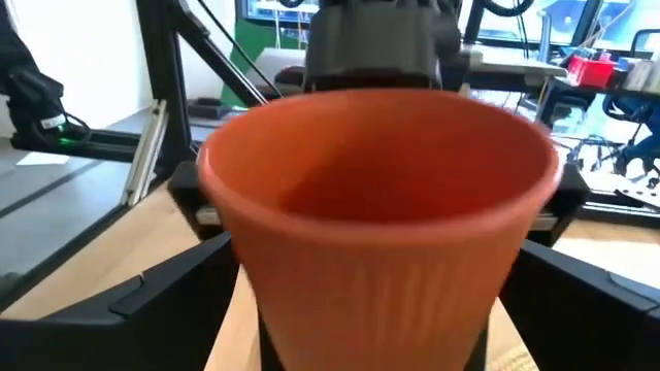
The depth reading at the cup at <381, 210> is 109 mm.
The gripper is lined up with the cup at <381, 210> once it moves 4 mm to the right and 10 mm up.
